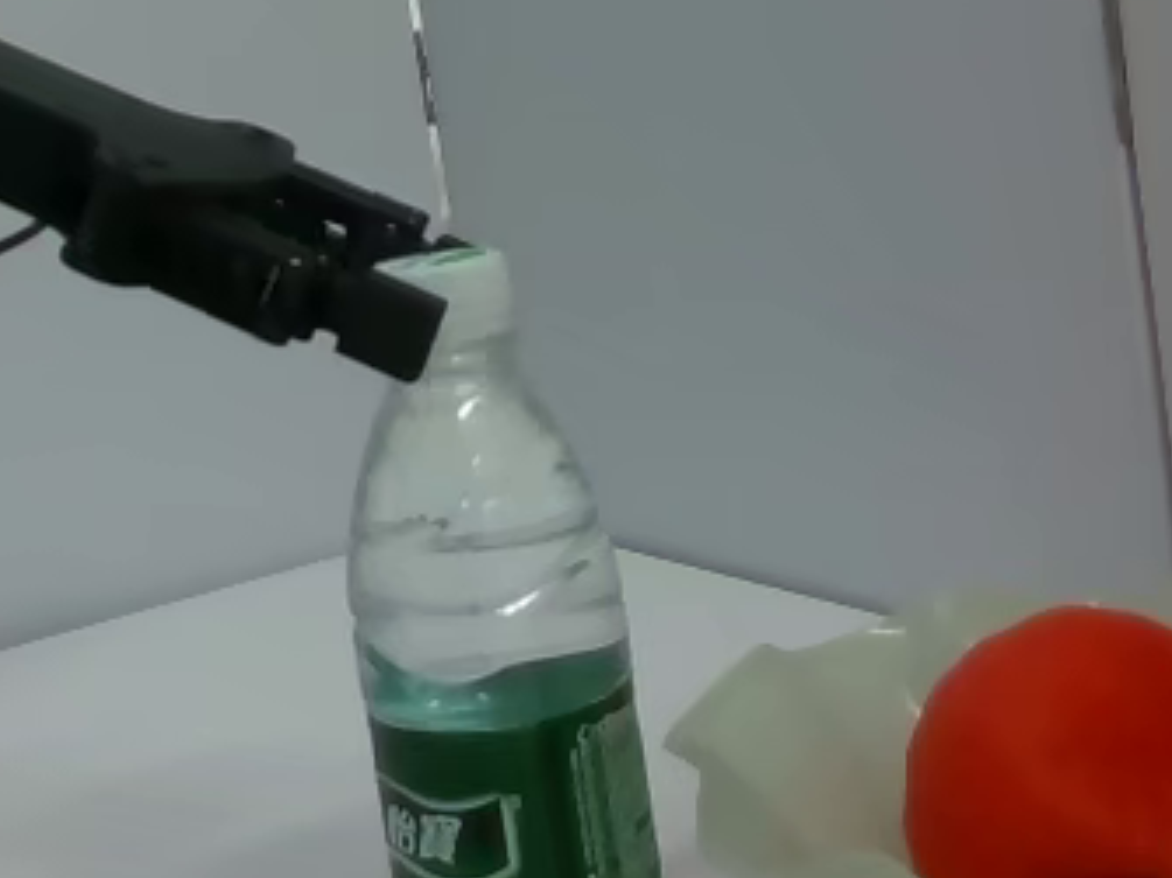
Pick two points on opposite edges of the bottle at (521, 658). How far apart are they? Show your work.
Real size ≈ 5.7 cm
Edge pixels: (361, 682), (624, 644)
Size in pixels = √((624 - 361)² + (682 - 644)²) = 266 px
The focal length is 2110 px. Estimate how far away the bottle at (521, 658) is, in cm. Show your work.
Depth = focal length · real size / size in pixels = 2110 · 5.7 / 266 = 45.2 cm
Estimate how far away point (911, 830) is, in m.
0.482
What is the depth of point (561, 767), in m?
0.441
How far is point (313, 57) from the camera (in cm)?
94.7
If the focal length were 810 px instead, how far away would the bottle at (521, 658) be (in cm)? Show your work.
Depth = focal length · real size / size in pixels = 810 · 5.7 / 266 = 17.4 cm
